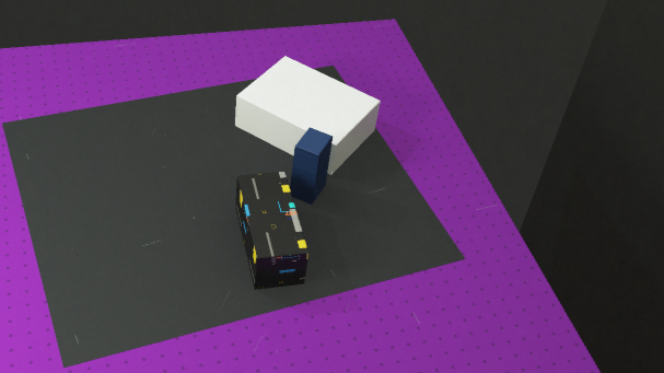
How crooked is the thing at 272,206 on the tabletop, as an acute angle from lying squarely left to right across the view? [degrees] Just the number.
76
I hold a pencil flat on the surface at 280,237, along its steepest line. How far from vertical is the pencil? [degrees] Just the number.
90
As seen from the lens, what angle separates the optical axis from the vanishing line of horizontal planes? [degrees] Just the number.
44
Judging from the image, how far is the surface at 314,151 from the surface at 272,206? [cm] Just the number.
7
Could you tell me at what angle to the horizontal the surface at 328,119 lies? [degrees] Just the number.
0
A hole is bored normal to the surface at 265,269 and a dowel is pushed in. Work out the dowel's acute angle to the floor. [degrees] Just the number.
0
